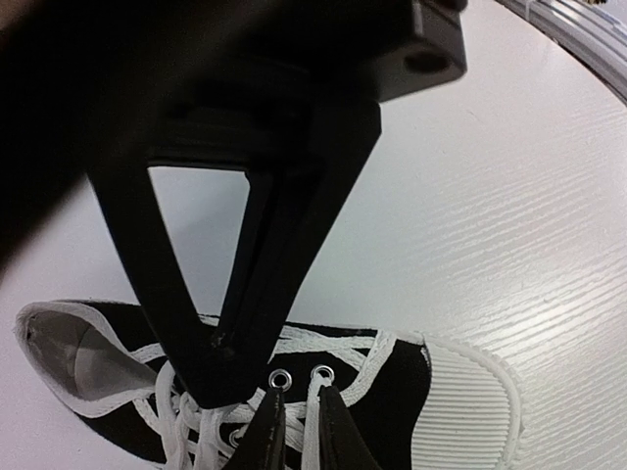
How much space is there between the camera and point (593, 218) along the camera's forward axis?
5.89 inches

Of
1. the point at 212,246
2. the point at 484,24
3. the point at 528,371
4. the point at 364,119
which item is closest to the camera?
the point at 364,119

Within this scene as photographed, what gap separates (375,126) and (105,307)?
13.7cm

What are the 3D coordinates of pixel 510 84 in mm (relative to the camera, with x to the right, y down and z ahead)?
(171, -119, 222)

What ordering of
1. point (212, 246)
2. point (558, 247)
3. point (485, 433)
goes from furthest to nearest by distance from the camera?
point (212, 246) → point (558, 247) → point (485, 433)

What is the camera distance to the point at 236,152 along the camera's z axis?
0.214ft

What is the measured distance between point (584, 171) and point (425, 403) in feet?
0.607

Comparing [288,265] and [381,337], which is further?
[381,337]

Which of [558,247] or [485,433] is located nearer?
[485,433]

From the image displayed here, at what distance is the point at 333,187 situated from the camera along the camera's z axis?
0.072 meters

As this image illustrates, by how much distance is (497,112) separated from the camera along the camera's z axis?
21.1 centimetres

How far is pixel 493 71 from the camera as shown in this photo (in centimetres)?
23.4

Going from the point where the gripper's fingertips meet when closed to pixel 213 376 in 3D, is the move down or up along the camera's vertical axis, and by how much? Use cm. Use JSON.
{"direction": "up", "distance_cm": 1.9}

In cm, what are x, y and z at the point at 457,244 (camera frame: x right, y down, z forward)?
(8.5, 0.8, 17.3)

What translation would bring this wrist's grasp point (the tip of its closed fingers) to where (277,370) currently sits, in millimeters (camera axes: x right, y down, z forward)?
(-9, -1, 22)

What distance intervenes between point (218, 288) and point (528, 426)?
0.192m

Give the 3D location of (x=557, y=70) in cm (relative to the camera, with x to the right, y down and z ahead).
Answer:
(22.8, -14.3, 21.6)

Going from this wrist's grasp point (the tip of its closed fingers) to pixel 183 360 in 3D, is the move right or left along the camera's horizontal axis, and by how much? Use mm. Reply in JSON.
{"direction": "left", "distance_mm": 26}

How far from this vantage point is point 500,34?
261 mm

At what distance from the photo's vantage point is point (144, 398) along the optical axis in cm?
11.1

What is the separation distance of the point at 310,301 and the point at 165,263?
0.434ft

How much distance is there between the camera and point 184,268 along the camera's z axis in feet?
0.728

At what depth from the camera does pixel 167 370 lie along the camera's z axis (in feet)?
0.344

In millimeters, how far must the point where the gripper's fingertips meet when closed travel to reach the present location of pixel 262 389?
26

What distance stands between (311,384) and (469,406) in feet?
0.192

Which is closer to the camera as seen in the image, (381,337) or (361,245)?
(381,337)

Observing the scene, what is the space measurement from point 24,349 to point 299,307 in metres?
0.151
